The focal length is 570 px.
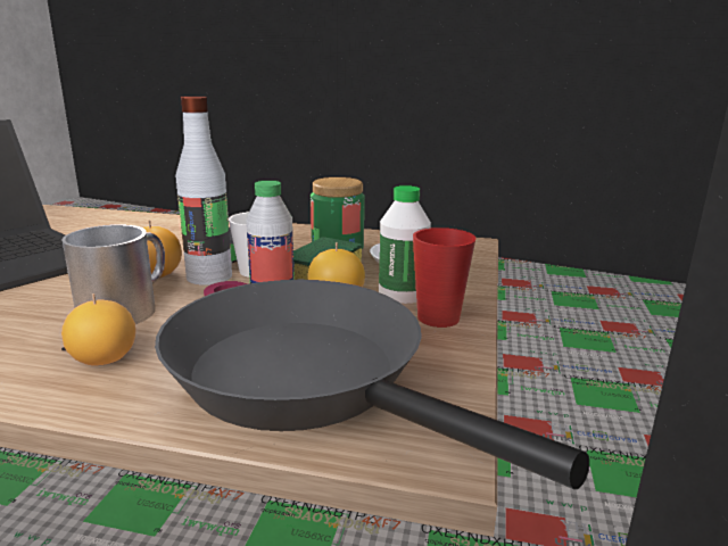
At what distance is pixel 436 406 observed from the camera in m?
0.395

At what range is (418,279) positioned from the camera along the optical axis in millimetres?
628

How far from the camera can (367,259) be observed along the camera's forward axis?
840 mm

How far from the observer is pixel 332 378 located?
0.524 meters

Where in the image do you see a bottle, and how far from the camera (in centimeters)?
(400, 245), 66.9 centimeters

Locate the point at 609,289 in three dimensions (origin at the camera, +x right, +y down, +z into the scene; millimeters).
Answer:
(1125, 75, 2649)

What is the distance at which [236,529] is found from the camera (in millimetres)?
1278

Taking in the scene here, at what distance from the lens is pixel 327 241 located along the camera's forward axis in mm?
809

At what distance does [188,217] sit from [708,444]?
0.749 meters

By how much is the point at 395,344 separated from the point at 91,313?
285 mm

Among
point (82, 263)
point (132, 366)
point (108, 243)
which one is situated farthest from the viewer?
point (108, 243)

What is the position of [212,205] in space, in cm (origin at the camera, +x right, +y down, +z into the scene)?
(-18.9, -8.4, 70.8)

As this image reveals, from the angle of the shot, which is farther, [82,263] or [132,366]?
[82,263]

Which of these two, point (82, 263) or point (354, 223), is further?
point (354, 223)

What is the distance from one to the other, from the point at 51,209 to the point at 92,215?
101mm

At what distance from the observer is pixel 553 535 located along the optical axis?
128.3 cm

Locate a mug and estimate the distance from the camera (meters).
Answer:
[114,266], 0.595 meters

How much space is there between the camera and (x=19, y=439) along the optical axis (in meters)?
0.465

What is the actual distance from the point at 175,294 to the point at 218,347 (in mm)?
169
